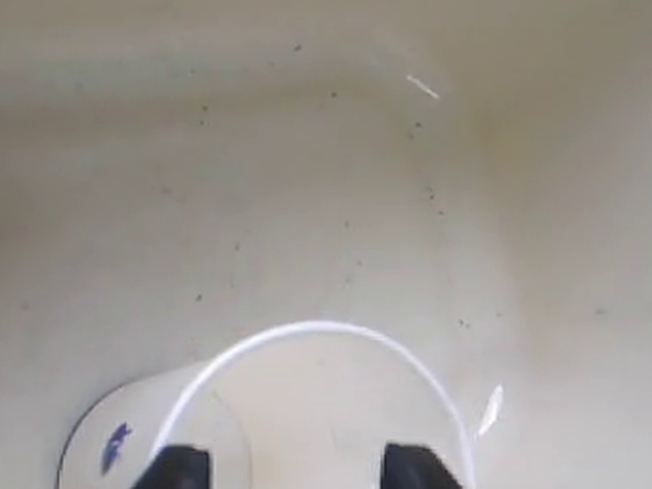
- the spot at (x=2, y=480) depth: 22.7 cm
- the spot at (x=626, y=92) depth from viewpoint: 27.0 cm
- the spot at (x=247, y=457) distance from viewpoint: 24.2 cm
